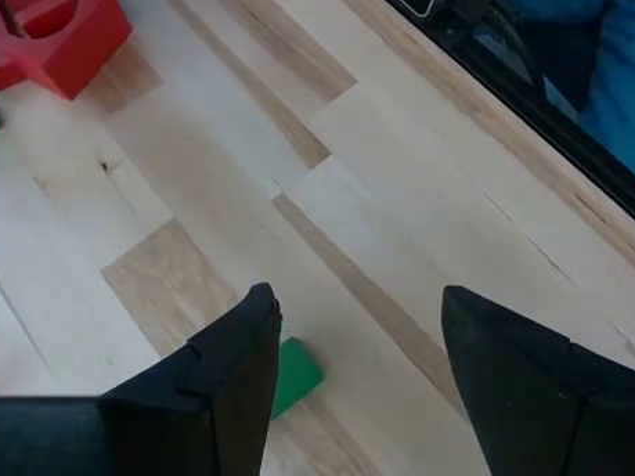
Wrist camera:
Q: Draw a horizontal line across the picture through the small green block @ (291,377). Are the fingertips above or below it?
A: above
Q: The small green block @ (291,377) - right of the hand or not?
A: nope
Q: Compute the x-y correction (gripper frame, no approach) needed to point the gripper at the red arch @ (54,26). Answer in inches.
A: 6.6 inches to the left, then 3.1 inches up
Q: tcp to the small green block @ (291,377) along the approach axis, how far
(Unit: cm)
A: 6.7 centimetres
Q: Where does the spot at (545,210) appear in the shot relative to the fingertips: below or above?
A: above
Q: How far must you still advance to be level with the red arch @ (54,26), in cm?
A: 19.1 centimetres
